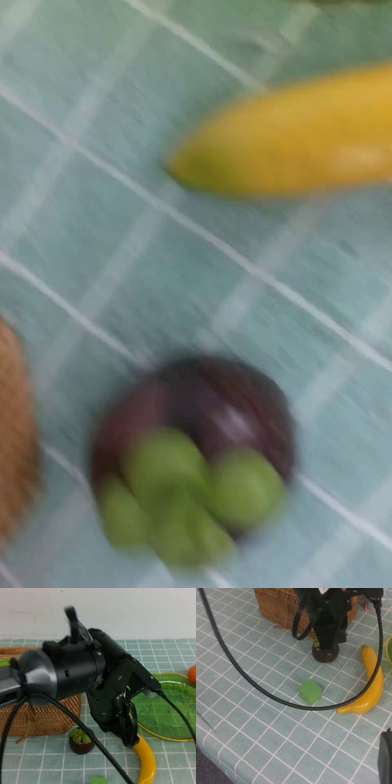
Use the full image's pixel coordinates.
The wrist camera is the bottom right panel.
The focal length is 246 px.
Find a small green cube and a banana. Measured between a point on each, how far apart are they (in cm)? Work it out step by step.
Small green cube: at (310, 692), depth ≈ 50.6 cm
Banana: at (372, 685), depth ≈ 49.8 cm
Difference in the image plane ≈ 12.7 cm
Depth difference = 50.6 - 49.8 = 0.8 cm
Distance = √(difference in the image plane² + depth difference²) = √(12.7² + 0.8²) = 12.7 cm
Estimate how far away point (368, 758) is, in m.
0.448
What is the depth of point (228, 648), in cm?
65.8
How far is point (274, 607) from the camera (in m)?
0.640
